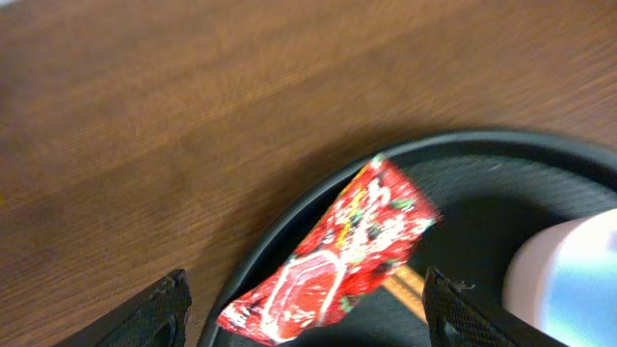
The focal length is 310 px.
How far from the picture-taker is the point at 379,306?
0.198 m

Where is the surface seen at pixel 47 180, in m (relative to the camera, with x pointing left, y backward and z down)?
(0.180, -0.213, 0.005)

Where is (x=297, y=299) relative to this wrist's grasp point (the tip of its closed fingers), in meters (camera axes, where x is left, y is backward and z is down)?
(0.006, -0.084, 0.038)

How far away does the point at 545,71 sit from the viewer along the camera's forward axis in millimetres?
228

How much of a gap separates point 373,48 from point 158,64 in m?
0.157

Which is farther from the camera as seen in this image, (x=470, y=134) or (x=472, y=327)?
(x=470, y=134)

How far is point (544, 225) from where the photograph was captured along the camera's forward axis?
0.206m

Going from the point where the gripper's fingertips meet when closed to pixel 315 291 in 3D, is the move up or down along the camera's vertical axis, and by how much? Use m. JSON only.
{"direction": "down", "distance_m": 0.034}

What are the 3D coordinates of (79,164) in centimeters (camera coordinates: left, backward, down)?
(15.9, -21.5, -0.7)

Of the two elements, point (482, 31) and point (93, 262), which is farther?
point (482, 31)

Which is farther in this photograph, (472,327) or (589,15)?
(589,15)

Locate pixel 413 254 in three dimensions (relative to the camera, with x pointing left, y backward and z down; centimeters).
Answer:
(-6.7, -20.3, 5.2)

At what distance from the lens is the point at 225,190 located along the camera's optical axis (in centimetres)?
21.2

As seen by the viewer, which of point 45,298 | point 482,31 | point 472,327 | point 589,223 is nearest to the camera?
point 472,327

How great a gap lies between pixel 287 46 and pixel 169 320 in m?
0.198

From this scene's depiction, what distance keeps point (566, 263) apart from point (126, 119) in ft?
0.936

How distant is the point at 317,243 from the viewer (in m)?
0.179

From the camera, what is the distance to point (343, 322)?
7.74 inches

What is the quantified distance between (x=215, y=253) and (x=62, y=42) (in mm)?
191

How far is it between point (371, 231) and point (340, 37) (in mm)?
142

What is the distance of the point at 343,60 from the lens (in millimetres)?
227

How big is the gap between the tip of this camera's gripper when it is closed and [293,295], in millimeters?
91

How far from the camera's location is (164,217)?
20.9 cm

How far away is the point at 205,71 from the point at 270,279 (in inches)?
5.94

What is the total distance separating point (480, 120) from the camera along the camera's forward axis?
0.222 metres

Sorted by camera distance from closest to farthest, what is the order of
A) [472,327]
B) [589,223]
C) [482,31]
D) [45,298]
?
[472,327] → [589,223] → [45,298] → [482,31]

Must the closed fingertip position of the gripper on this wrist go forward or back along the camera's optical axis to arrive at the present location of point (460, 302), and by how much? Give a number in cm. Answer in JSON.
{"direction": "back", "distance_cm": 2.2}
